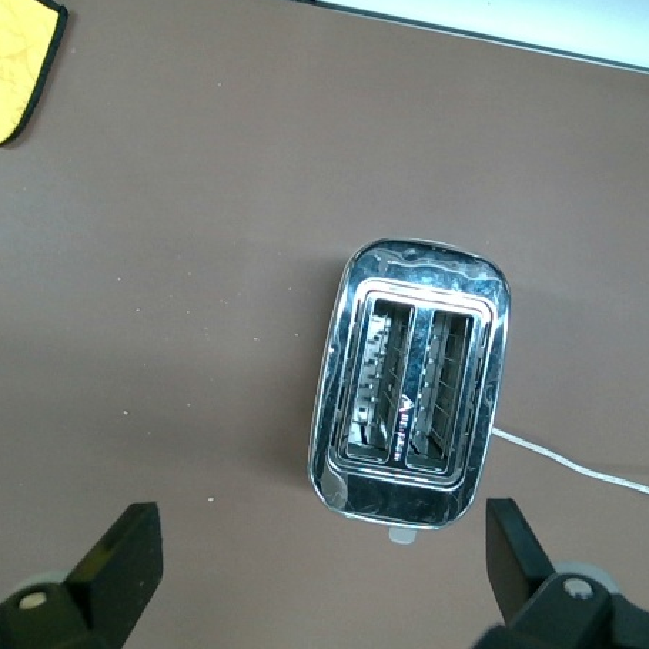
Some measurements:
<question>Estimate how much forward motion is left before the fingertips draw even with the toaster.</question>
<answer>About 30.9 centimeters</answer>
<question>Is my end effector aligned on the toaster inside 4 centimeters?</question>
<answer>No</answer>
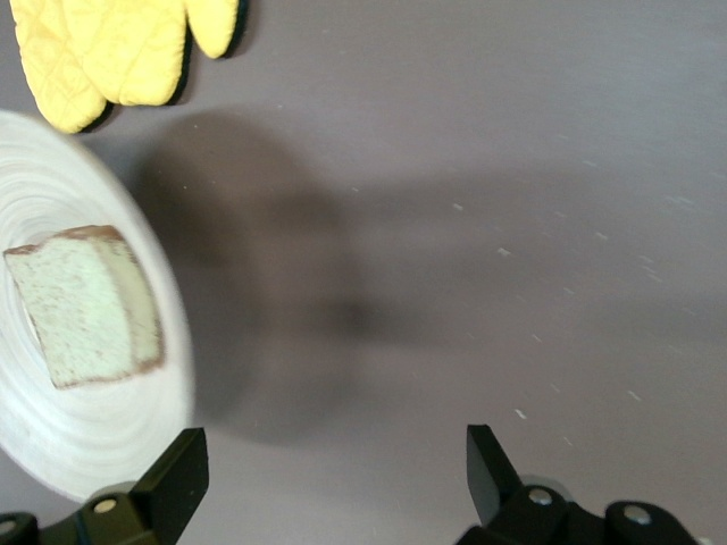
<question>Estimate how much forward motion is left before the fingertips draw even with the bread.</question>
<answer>About 15.4 centimeters</answer>
